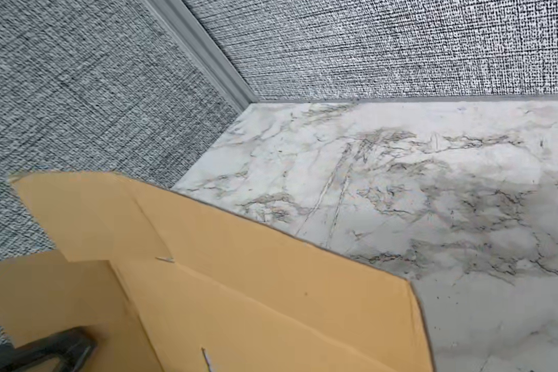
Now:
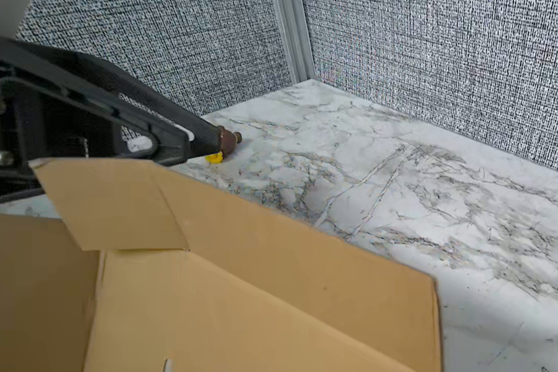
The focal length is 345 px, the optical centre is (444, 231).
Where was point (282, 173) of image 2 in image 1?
hidden
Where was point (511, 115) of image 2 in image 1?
[449, 55]
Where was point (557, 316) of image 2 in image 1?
[540, 298]
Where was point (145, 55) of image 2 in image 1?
[86, 165]
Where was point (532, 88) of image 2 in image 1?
[457, 14]
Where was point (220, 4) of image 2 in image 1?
[127, 76]
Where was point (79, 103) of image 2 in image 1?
moved
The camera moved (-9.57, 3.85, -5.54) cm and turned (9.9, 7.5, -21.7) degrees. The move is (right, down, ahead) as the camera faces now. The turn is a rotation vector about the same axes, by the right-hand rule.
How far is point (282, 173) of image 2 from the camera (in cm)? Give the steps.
In image 1: hidden, so can't triangulate
Depth by eye ≈ 47.2 cm
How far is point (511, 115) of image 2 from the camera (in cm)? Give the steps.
In image 1: (449, 55)
Lens distortion: small, but non-square pixels can throw off triangulation
Depth by eye ≈ 54.9 cm
